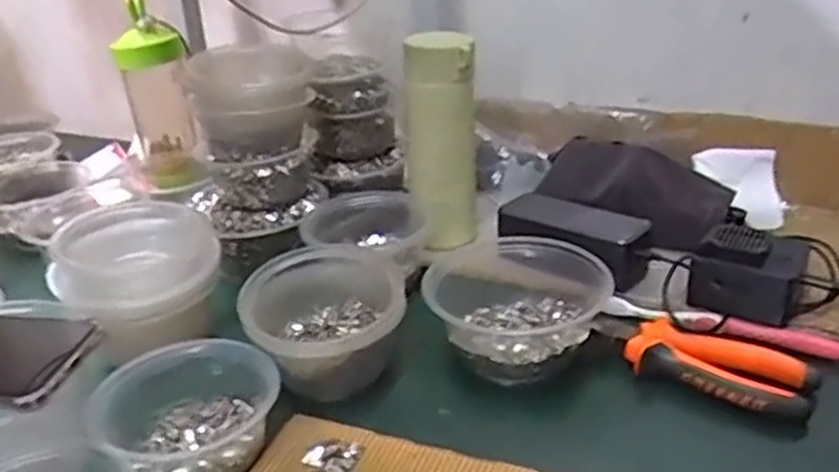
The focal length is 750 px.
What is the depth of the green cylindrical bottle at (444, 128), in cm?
69.6
